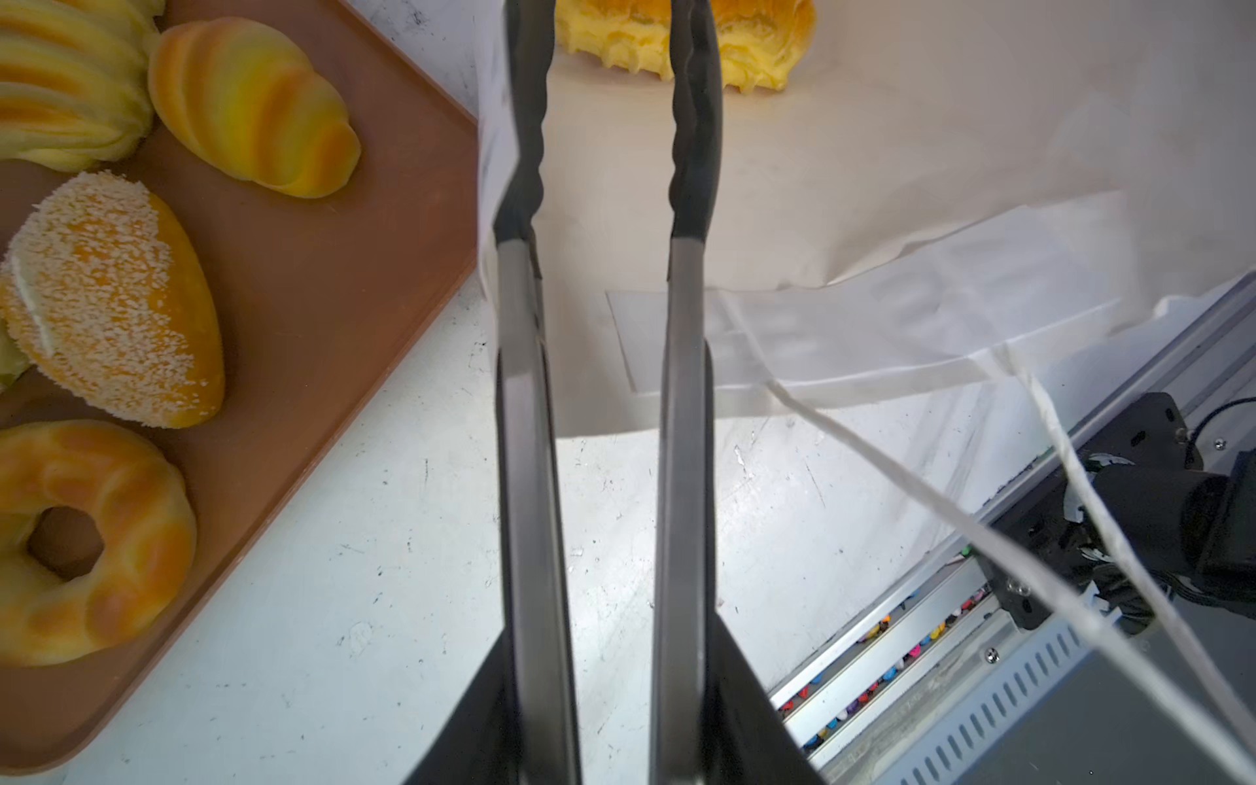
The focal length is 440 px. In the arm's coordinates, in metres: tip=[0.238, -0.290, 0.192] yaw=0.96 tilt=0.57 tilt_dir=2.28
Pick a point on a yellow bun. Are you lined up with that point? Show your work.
Yellow bun: pixel (246, 104)
Where the gripper would land: (612, 642)
Gap right in the picture ≈ -0.149 m
Gap up in the picture ≈ 0.181 m
Picture right, in the arm's axes = (cos(yaw), sin(yaw)) = (cos(0.96), sin(0.96)) = (0.574, 0.819)
Picture up, in the arm's axes = (-sin(yaw), cos(yaw)) = (-0.819, 0.574)
Move = gap right × picture right + gap up × picture up = -0.149 × (0.574, 0.819) + 0.181 × (-0.819, 0.574) = (-0.234, -0.018) m
Goal = tip + move = (0.238, -0.290) + (-0.234, -0.018) = (0.004, -0.308) m
Length of the move = √((-0.234)² + (-0.018)²) = 0.235 m
Lined up (within 0.02 m)? 0.235 ≥ 0.02, so no
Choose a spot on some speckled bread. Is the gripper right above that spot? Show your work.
Speckled bread: pixel (106, 478)
Where the gripper would land: (612, 642)
Gap right in the picture ≈ -0.215 m
Gap up in the picture ≈ 0.021 m
Picture right, in the arm's axes = (cos(yaw), sin(yaw)) = (cos(0.96), sin(0.96)) = (0.574, 0.819)
Picture up, in the arm's axes = (-sin(yaw), cos(yaw)) = (-0.819, 0.574)
Move = gap right × picture right + gap up × picture up = -0.215 × (0.574, 0.819) + 0.021 × (-0.819, 0.574) = (-0.141, -0.164) m
Goal = tip + move = (0.238, -0.290) + (-0.141, -0.164) = (0.097, -0.454) m
Length of the move = √((-0.141)² + (-0.164)²) = 0.216 m
Lined up (within 0.02 m)? 0.216 ≥ 0.02, so no
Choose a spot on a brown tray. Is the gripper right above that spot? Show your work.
Brown tray: pixel (333, 276)
Where the gripper would land: (612, 642)
Gap right in the picture ≈ -0.129 m
Gap up in the picture ≈ 0.122 m
Picture right, in the arm's axes = (cos(yaw), sin(yaw)) = (cos(0.96), sin(0.96)) = (0.574, 0.819)
Picture up, in the arm's axes = (-sin(yaw), cos(yaw)) = (-0.819, 0.574)
Move = gap right × picture right + gap up × picture up = -0.129 × (0.574, 0.819) + 0.122 × (-0.819, 0.574) = (-0.174, -0.036) m
Goal = tip + move = (0.238, -0.290) + (-0.174, -0.036) = (0.064, -0.326) m
Length of the move = √((-0.174)² + (-0.036)²) = 0.178 m
Lined up (within 0.02 m)? 0.178 ≥ 0.02, so no
